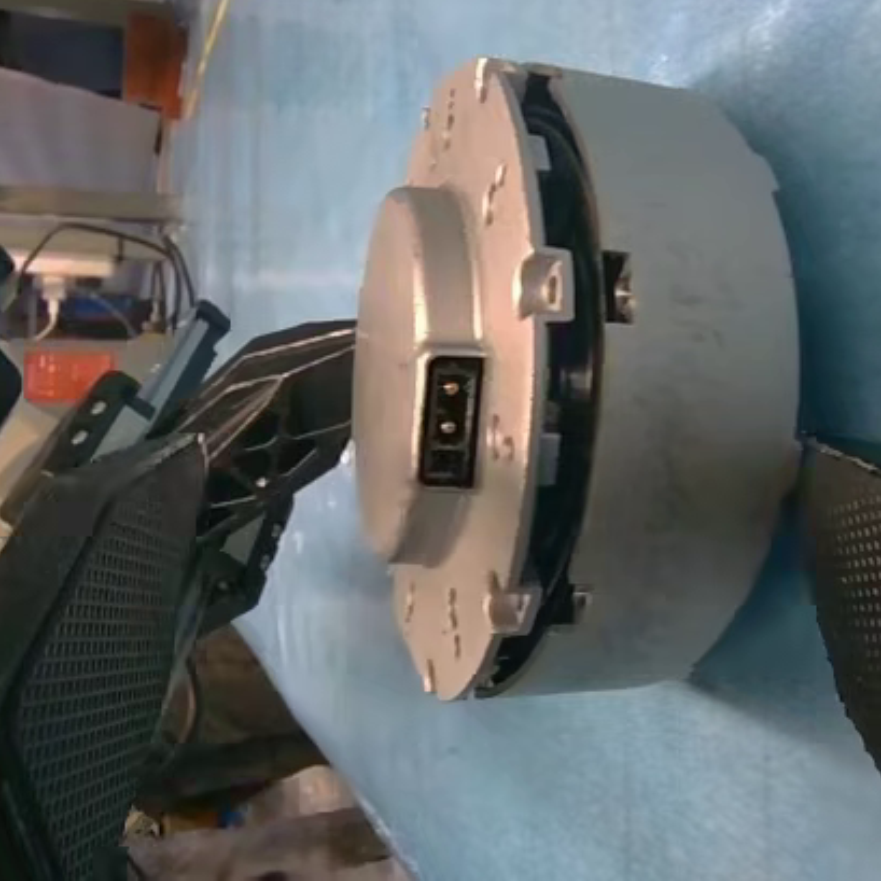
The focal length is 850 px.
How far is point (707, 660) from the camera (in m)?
0.128
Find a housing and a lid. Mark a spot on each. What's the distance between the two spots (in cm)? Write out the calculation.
Housing: pixel (694, 388), depth ≈ 9.1 cm
Lid: pixel (457, 388), depth ≈ 9.4 cm
Difference across the image ≈ 2.5 cm
Depth difference = 9.4 - 9.1 = 0.3 cm
Distance = sqrt(difference across the image^2 + depth difference^2) = sqrt(2.5^2 + 0.3^2) = 2.5 cm
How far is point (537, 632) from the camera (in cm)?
9.9
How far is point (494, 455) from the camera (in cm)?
9.5
